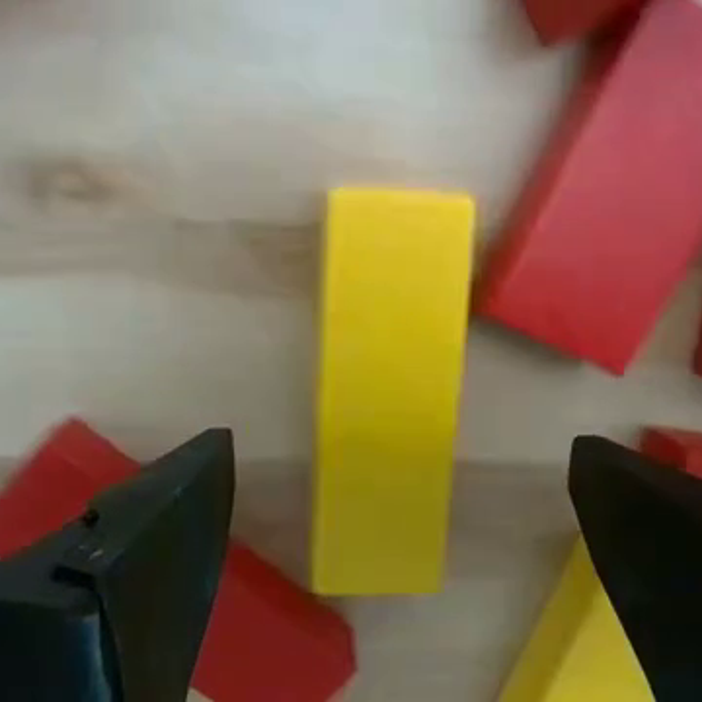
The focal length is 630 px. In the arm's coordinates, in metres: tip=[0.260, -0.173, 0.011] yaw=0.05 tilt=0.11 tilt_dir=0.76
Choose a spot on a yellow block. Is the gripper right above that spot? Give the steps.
Yellow block: at (392, 381)
Going straight down, the gripper lands at: (403, 458)
Error right in the picture ≈ -0.001 m
Error up in the picture ≈ 0.015 m
Picture right, in the arm's axes = (cos(yaw), sin(yaw)) = (cos(0.05), sin(0.05)) = (0.999, 0.050)
Picture up, in the arm's axes = (-sin(yaw), cos(yaw)) = (-0.050, 0.999)
Move = error right × picture right + error up × picture up = -0.001 × (0.999, 0.050) + 0.015 × (-0.050, 0.999) = (-0.002, 0.015) m
Target = tip + move = (0.260, -0.173) + (-0.002, 0.015) = (0.258, -0.158) m
Distance to move = √((-0.002)² + 0.015²) = 0.015 m
Lined up (within 0.02 m)? 0.015 < 0.02, so yes
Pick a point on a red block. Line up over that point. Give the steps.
Red block: at (628, 205)
Going straight down, the gripper lands at: (403, 458)
Error right in the picture ≈ 0.038 m
Error up in the picture ≈ 0.044 m
Picture right, in the arm's axes = (cos(yaw), sin(yaw)) = (cos(0.05), sin(0.05)) = (0.999, 0.050)
Picture up, in the arm's axes = (-sin(yaw), cos(yaw)) = (-0.050, 0.999)
Move = error right × picture right + error up × picture up = 0.038 × (0.999, 0.050) + 0.044 × (-0.050, 0.999) = (0.036, 0.046) m
Target = tip + move = (0.260, -0.173) + (0.036, 0.046) = (0.296, -0.127) m
Distance to move = √(0.036² + 0.046²) = 0.058 m
Lined up before moving (within 0.02 m)? 0.058 ≥ 0.02, so no
